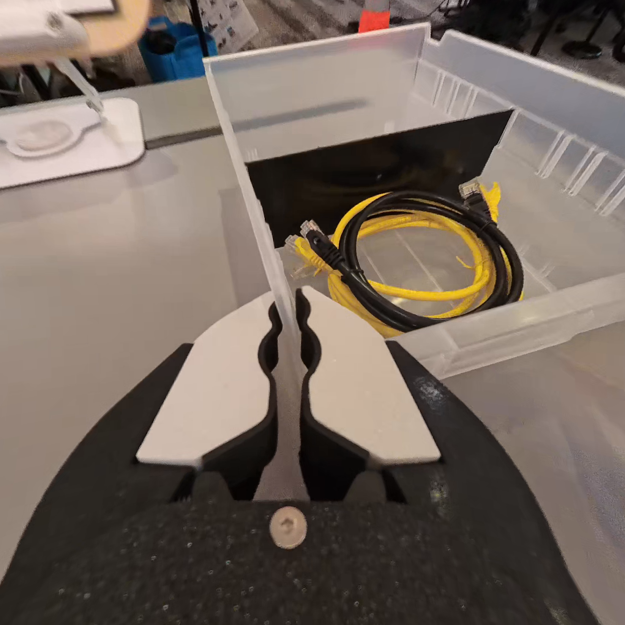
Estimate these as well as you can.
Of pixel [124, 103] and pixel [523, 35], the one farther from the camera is pixel [523, 35].
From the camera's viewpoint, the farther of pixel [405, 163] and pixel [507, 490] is pixel [405, 163].
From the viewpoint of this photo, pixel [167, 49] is 169 centimetres away.
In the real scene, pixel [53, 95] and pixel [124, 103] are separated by 223 centimetres, point to point.
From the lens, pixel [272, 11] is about 269 centimetres away.
